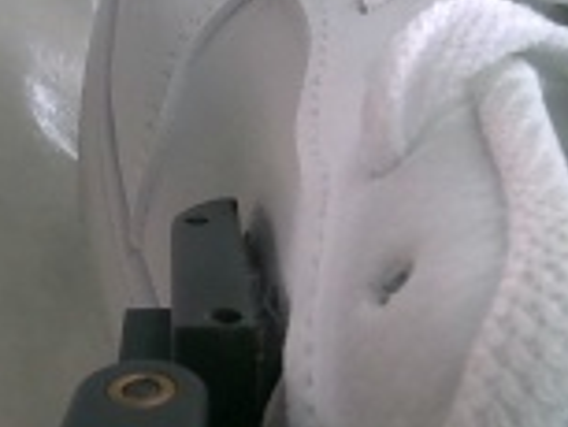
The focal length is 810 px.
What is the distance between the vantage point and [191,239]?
0.101m

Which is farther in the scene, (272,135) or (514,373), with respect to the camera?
(272,135)

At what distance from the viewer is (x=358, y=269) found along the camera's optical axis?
81 millimetres

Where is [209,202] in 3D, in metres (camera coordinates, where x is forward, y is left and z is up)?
(0.114, 0.011, 0.001)

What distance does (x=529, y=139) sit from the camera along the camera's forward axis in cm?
7.9

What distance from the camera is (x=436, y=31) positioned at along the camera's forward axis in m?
0.090

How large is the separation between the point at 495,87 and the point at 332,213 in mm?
21

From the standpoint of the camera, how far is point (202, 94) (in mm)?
129

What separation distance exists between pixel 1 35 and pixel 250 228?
0.137m

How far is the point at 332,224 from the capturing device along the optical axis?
0.087 meters

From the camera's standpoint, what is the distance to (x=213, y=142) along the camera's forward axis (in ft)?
0.413

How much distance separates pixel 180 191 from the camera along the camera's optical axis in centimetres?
13.2

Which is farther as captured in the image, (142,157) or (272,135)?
(142,157)

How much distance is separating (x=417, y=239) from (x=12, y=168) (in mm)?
134

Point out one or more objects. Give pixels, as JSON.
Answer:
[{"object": "lace", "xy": [469, 395]}]

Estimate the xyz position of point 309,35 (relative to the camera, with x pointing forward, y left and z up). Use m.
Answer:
(0.105, -0.003, 0.022)

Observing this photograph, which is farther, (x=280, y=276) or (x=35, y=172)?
(x=35, y=172)
